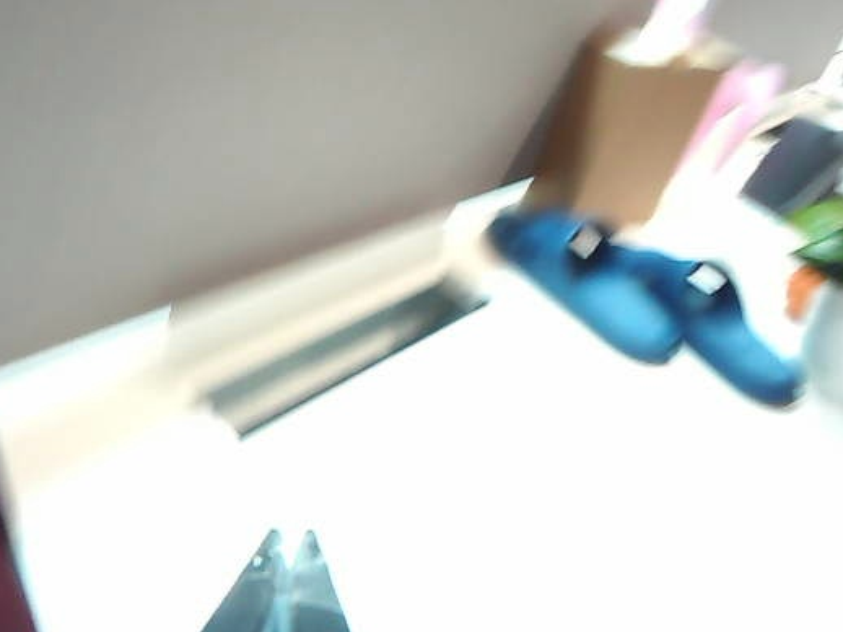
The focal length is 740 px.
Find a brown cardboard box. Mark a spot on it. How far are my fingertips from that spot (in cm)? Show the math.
Where the fingertips would meet: pixel (293, 557), depth ≈ 9.5 cm
Brown cardboard box: pixel (628, 111), depth ≈ 88.2 cm
Forward = object depth − fingertip depth = 88.2 − 9.5 = 78.7 cm
Right of the fingertips ≈ 32.3 cm
Down from the fingertips ≈ -21.6 cm
Distance = √(forward² + right² + down²) = √(78.7² + 32.3² + (-21.6)²) = 87.8 cm
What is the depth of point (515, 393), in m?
0.689
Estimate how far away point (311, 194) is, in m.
0.684
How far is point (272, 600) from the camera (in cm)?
8.1
